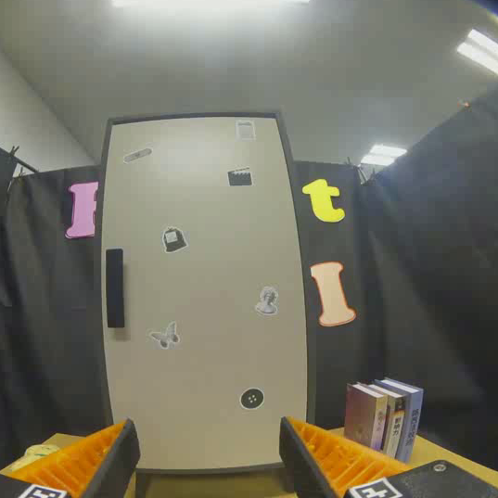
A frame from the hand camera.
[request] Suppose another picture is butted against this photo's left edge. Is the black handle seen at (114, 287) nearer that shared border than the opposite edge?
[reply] yes
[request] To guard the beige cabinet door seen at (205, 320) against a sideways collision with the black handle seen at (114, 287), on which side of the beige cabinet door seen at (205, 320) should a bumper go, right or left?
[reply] left
